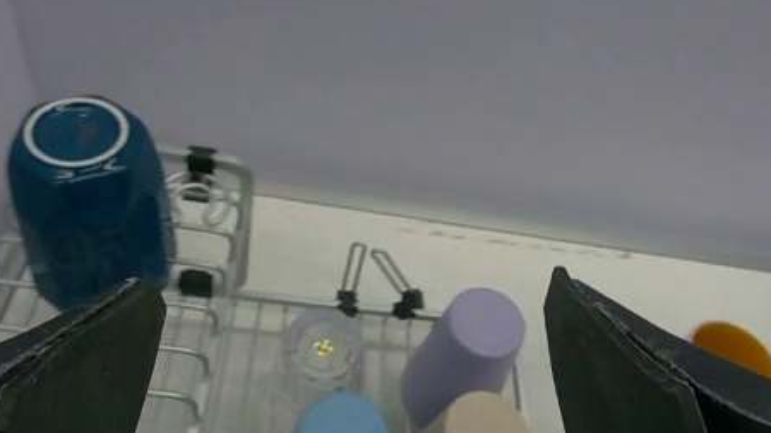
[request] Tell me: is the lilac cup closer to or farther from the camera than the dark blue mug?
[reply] farther
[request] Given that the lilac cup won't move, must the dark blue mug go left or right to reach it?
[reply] right
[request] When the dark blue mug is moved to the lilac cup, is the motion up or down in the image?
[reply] down
